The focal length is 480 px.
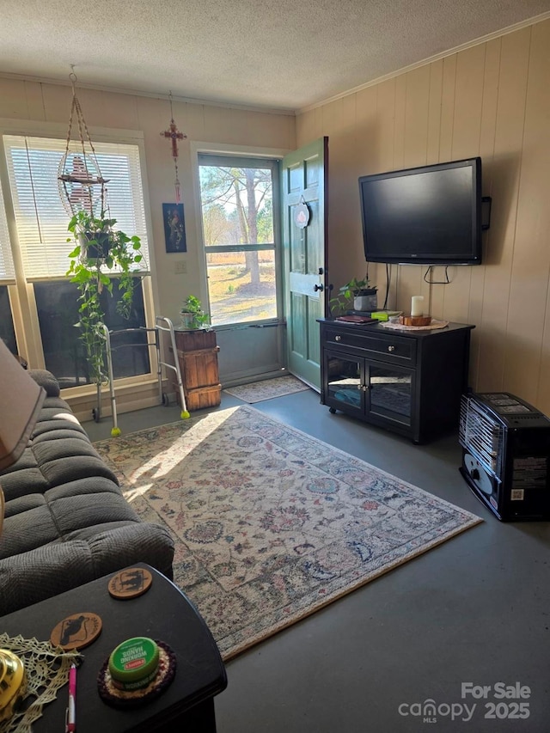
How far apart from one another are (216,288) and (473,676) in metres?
3.70

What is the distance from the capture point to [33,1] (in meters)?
2.33

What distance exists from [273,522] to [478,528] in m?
0.97

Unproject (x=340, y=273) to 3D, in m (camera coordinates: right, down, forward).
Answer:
(0.60, -0.84, 4.37)

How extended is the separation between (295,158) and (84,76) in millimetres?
1768

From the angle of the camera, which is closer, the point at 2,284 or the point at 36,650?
the point at 36,650

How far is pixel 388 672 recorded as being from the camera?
1.53 m

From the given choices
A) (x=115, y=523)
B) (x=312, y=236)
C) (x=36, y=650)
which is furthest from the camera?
(x=312, y=236)

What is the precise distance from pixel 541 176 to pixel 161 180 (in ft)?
9.21

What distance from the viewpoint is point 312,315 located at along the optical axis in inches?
173

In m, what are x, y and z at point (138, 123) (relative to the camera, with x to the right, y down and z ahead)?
(-1.08, -1.93, 3.82)

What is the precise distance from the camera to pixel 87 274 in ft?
11.6

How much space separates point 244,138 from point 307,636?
4.03m

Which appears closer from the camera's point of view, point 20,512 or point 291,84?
point 20,512

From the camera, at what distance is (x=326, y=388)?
3.88 m

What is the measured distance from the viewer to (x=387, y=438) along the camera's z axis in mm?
3348

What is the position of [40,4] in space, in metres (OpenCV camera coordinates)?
(-1.15, -1.78, 2.37)

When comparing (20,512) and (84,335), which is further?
(84,335)

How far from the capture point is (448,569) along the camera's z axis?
199 centimetres

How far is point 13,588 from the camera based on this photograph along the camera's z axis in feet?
3.69

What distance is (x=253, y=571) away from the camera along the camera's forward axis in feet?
6.59

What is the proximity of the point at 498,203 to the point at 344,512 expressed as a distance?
2143mm

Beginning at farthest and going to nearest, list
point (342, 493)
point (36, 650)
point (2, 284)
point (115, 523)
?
point (2, 284), point (342, 493), point (115, 523), point (36, 650)
